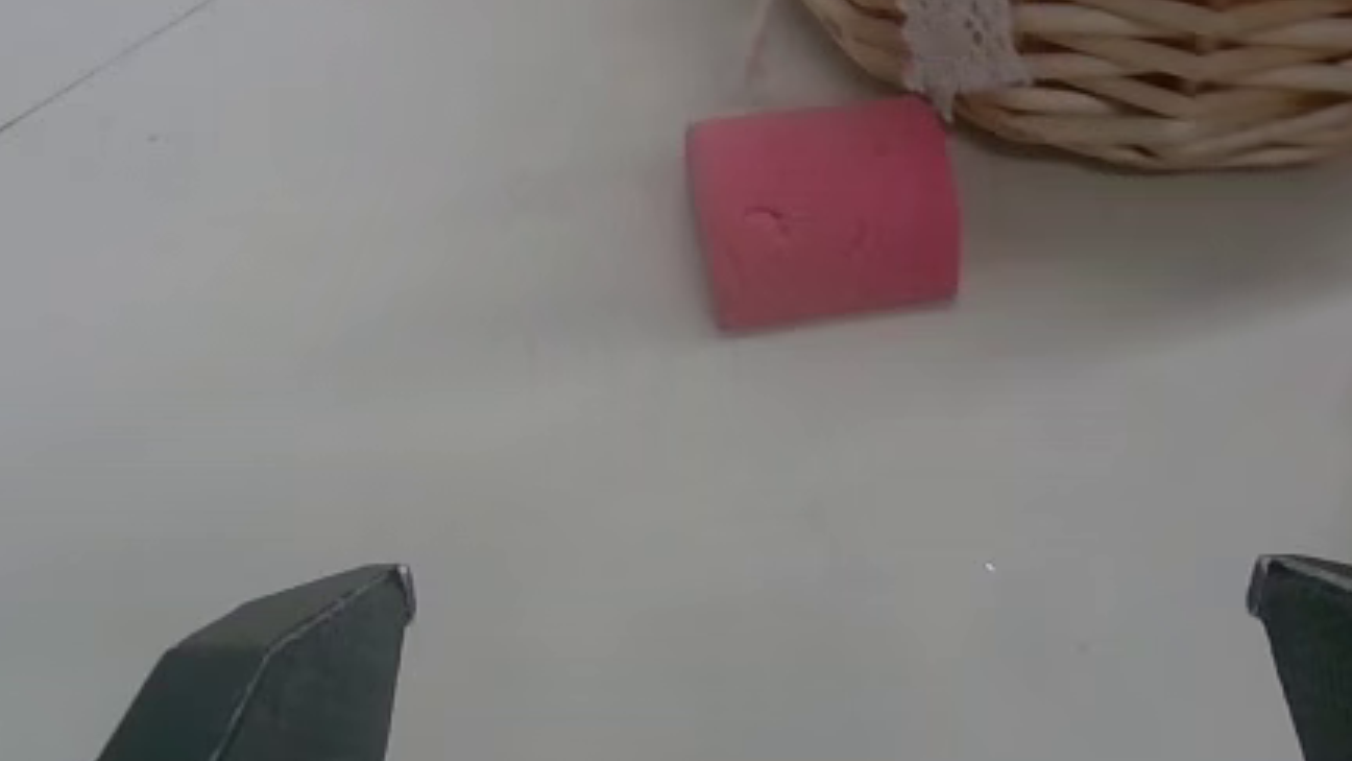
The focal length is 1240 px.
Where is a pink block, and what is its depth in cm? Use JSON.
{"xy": [824, 208], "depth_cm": 23.4}
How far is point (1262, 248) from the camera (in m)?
0.245
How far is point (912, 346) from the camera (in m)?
0.237
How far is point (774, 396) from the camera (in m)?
0.232
